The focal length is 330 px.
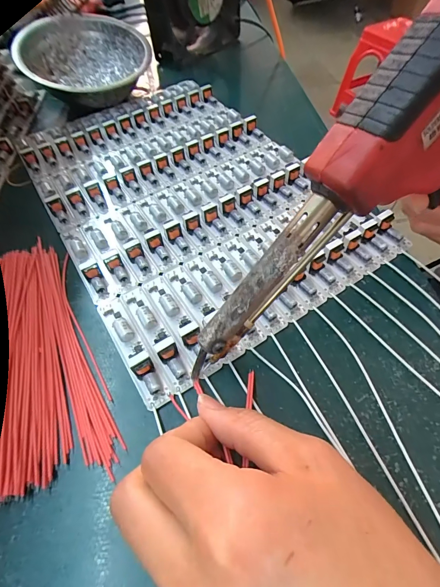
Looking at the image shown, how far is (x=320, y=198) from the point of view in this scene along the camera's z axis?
135 millimetres

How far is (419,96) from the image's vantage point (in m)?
0.11

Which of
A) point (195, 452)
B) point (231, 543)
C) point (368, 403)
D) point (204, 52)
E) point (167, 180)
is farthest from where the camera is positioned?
point (204, 52)

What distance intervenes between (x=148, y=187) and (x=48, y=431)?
0.614ft

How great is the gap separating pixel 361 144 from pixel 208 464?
122 mm

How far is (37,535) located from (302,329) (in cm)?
15.7

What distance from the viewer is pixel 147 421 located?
165 mm

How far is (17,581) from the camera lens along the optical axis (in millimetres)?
132

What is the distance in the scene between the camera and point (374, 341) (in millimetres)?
180

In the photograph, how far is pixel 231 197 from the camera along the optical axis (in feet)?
0.78

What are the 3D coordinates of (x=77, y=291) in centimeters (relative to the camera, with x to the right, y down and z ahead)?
(-9.3, -0.2, 21.4)

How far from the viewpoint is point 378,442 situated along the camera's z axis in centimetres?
15.3

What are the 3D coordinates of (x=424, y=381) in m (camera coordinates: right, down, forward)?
(0.104, 0.045, 0.166)

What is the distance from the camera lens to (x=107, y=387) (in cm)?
17.6

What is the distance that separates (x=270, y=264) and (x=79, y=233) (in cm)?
16.4

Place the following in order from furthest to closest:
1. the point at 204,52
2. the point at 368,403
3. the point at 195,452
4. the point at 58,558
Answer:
the point at 204,52 → the point at 368,403 → the point at 58,558 → the point at 195,452

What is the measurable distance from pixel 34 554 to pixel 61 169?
0.898 feet

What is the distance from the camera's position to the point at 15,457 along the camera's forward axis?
15.2cm

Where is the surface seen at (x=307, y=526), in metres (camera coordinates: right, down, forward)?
(0.023, 0.061, 0.086)

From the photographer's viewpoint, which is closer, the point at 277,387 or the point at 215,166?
the point at 277,387

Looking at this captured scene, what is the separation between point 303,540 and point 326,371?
10.0cm

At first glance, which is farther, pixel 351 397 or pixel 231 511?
pixel 351 397

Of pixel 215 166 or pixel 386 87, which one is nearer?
pixel 386 87
